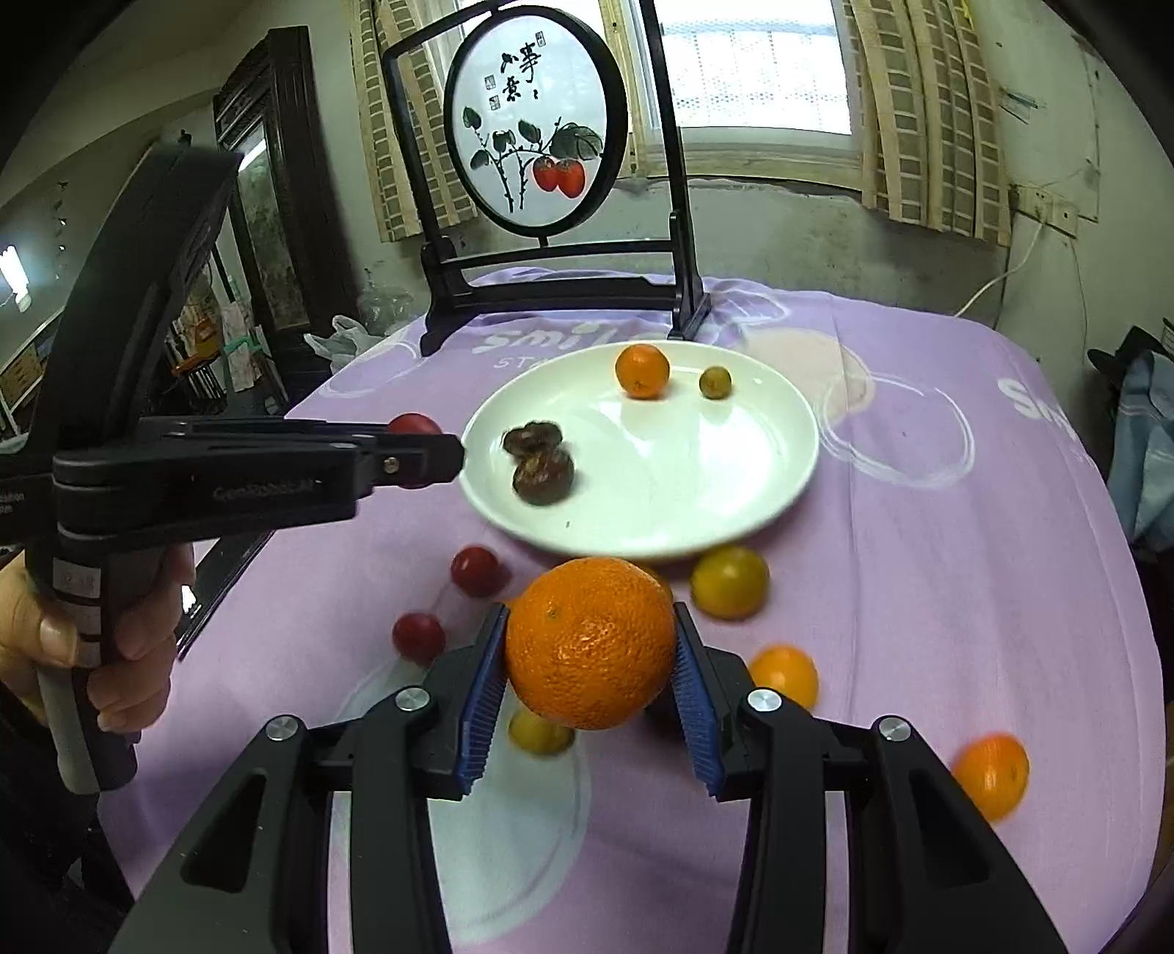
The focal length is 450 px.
- How wide must the gripper open to fit around the red tomato near 475,571?
- about 3.3 centimeters
- Work out how far the red tomato near 475,571 is from the white plate near 679,475.
- about 14.9 centimeters
